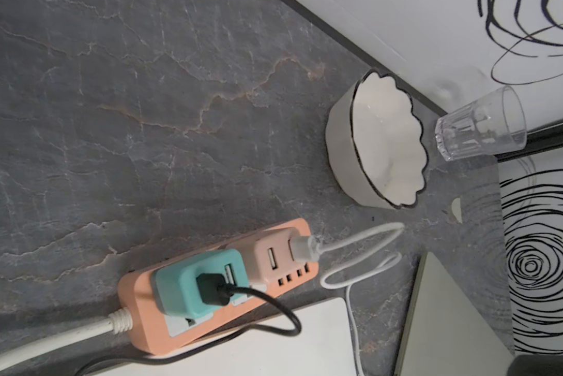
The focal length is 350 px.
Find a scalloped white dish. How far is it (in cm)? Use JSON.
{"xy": [378, 157], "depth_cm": 41.0}
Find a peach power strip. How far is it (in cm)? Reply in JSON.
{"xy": [150, 331], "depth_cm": 20.6}
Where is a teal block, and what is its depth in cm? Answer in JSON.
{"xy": [178, 294], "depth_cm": 17.8}
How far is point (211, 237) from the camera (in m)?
0.27
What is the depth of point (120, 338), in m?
0.23
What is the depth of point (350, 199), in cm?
38.4
